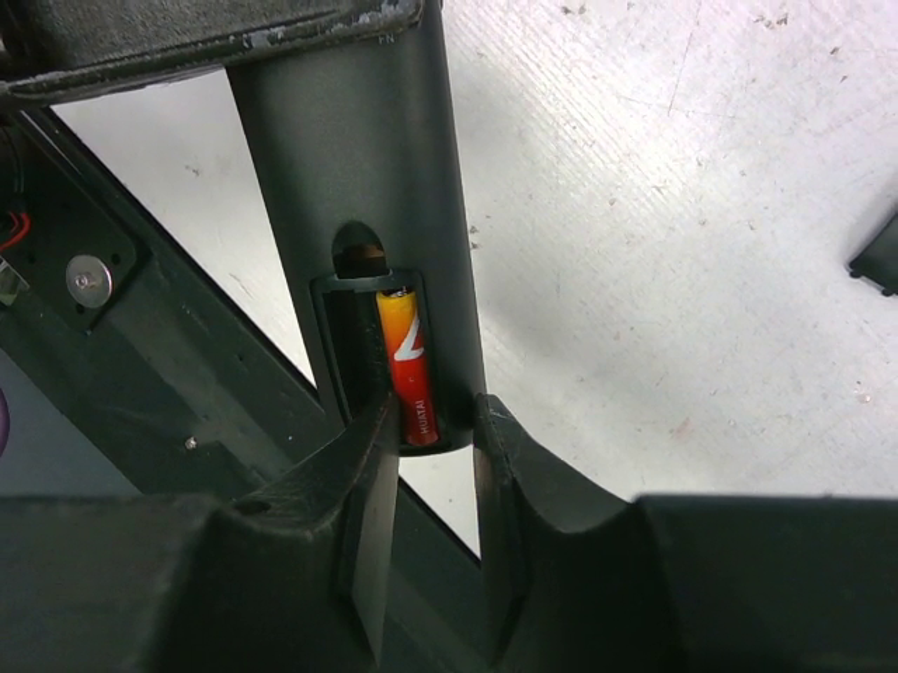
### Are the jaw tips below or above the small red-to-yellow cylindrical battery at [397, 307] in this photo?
Below

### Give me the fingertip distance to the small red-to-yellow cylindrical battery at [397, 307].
Approximately 31 millimeters

